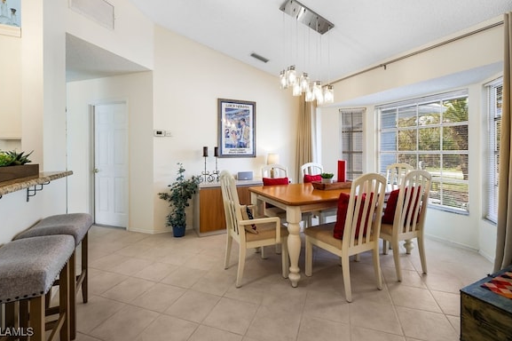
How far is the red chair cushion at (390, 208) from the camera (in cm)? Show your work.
Opposite edges: (393, 190), (386, 224)
True size ≈ 34.3 cm
Apparent size = √((393 - 386)² + (224 - 190)²) = 35 px
Focal length ≈ 240 px
Distance = focal length · true size / apparent size = 240 · 34.3 / 35 = 235.2 cm
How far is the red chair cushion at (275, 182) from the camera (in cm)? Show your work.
Opposite edges: (262, 181), (289, 181)
True size ≈ 36.1 cm
Apparent size = 289 - 262 = 27 px
Distance = focal length · true size / apparent size = 240 · 36.1 / 27 = 320.9 cm
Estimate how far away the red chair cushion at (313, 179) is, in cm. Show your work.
Opposite edges: (303, 178), (321, 178)
True size ≈ 25.5 cm
Apparent size = 321 - 303 = 18 px
Distance = focal length · true size / apparent size = 240 · 25.5 / 18 = 340.0 cm
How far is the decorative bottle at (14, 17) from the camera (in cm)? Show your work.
Opposite edges: (12, 7), (14, 25)
True size ≈ 17.5 cm
Apparent size = √((14 - 12)² + (25 - 7)²) = 18 px
Distance = focal length · true size / apparent size = 240 · 17.5 / 18 = 233.3 cm
